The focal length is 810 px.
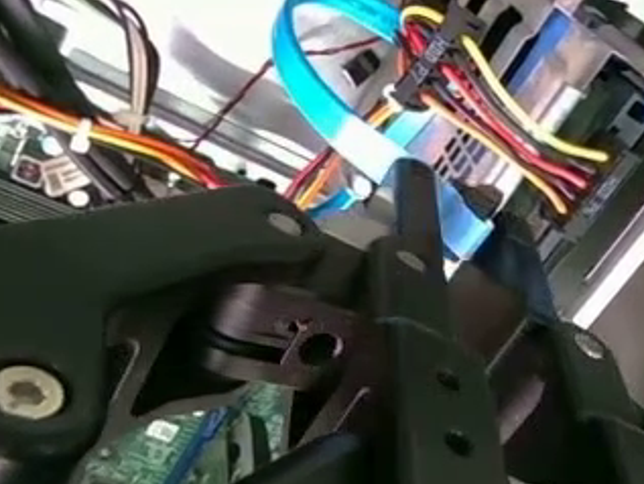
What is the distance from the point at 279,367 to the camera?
4.45 inches

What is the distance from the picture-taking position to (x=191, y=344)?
0.350 feet

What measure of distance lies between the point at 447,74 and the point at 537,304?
6.7 centimetres

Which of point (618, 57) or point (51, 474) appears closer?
point (51, 474)

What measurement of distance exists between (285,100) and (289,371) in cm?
23.8

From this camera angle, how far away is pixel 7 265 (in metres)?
0.083

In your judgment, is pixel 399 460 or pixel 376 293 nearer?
pixel 399 460

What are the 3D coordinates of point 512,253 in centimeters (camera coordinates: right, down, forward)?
(3.5, 0.2, 14.4)

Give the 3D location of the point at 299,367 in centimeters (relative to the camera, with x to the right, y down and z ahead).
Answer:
(-0.3, 1.8, 11.3)

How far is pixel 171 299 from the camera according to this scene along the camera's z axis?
3.71 inches

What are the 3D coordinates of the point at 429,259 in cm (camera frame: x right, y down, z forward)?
(1.6, 0.3, 12.1)

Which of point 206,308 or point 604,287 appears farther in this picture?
point 604,287

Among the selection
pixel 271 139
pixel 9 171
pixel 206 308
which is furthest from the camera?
pixel 271 139

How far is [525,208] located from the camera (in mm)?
201

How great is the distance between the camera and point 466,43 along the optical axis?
17.6 centimetres

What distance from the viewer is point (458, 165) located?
22.6 centimetres

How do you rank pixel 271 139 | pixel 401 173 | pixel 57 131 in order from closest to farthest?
1. pixel 401 173
2. pixel 57 131
3. pixel 271 139

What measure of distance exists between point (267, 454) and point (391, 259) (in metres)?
0.253

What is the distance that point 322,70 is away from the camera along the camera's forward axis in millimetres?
330

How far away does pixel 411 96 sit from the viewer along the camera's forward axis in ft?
0.589

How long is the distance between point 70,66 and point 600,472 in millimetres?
279

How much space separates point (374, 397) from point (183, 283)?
2.6 cm

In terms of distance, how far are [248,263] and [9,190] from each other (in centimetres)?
24.6
